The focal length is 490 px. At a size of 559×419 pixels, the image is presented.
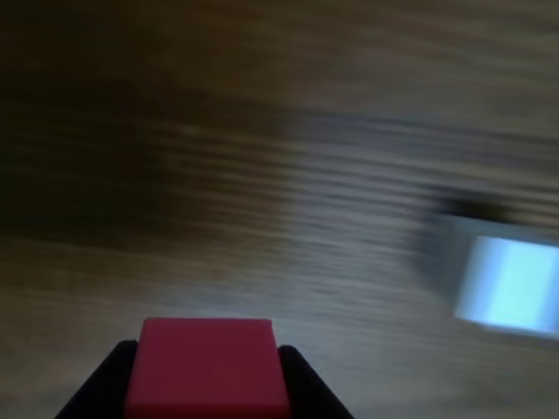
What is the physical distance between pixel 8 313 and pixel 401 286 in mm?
126

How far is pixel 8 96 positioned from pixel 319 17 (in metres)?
0.092

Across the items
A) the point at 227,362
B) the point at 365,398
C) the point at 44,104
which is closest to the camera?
the point at 227,362

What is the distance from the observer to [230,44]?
0.447 ft

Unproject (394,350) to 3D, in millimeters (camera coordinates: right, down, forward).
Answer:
(37, 47, 171)

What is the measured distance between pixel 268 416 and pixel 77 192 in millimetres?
96

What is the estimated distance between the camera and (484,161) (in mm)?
159

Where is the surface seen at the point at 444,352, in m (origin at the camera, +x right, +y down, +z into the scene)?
(0.054, 0.048, 0.174)

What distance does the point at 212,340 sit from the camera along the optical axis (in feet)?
0.284

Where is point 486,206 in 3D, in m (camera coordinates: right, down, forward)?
(0.063, -0.001, 0.163)

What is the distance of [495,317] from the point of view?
0.152 meters

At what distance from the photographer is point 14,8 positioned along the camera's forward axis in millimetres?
123

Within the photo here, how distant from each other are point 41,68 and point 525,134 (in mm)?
145

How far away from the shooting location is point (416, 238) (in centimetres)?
16.2

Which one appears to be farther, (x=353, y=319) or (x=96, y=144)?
(x=353, y=319)

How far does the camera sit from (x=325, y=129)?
0.148 metres

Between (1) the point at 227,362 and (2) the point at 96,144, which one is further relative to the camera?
(2) the point at 96,144

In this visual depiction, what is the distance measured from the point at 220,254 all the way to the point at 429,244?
66mm

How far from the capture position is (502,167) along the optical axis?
6.34 inches

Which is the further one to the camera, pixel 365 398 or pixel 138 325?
pixel 365 398

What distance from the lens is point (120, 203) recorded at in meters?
0.142

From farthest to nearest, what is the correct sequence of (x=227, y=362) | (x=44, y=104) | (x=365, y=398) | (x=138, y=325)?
1. (x=365, y=398)
2. (x=138, y=325)
3. (x=44, y=104)
4. (x=227, y=362)

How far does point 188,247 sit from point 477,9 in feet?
0.356
